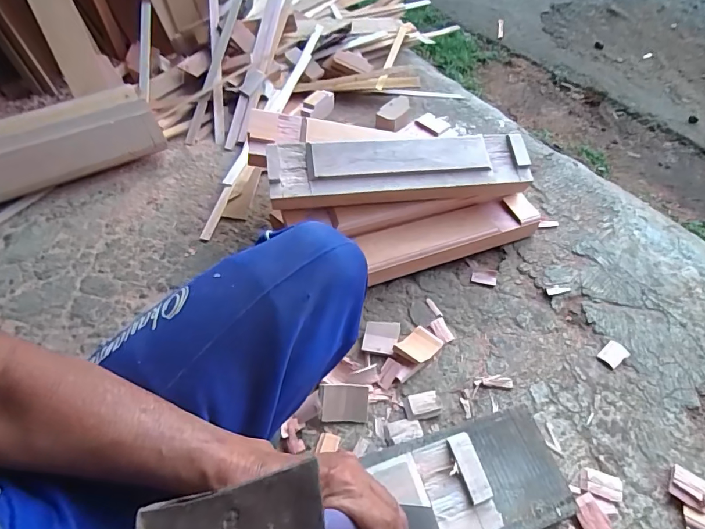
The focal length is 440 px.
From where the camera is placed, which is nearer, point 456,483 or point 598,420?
point 456,483

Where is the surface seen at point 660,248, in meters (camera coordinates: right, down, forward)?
(0.650, -0.034, 0.871)

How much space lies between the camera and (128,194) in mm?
999

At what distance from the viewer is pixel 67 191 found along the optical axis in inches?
38.91

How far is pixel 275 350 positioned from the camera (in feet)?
1.378

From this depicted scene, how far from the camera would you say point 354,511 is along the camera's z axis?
0.331 m

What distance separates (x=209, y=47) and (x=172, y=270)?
63.4 centimetres

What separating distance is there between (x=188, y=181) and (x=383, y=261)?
1.684 feet

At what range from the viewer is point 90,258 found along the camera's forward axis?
0.890m

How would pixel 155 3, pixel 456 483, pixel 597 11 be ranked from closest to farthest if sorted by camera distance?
1. pixel 456 483
2. pixel 155 3
3. pixel 597 11

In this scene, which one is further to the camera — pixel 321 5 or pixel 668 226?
pixel 321 5

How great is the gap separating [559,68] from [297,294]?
1.568 m

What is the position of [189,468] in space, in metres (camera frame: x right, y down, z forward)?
(-0.126, 0.159, 0.355)

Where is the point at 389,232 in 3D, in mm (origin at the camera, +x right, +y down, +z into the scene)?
(73, -62, 845)

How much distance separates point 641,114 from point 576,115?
0.211 metres

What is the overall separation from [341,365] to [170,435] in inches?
14.87

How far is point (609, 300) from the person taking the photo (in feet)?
2.640

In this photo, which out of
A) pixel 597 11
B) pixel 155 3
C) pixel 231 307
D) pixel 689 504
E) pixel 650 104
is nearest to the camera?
pixel 231 307

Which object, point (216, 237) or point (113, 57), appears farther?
point (113, 57)

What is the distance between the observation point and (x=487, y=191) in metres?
0.838

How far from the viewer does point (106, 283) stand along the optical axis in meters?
0.853

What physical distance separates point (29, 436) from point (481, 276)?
71.6 cm

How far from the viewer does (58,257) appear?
0.891 metres
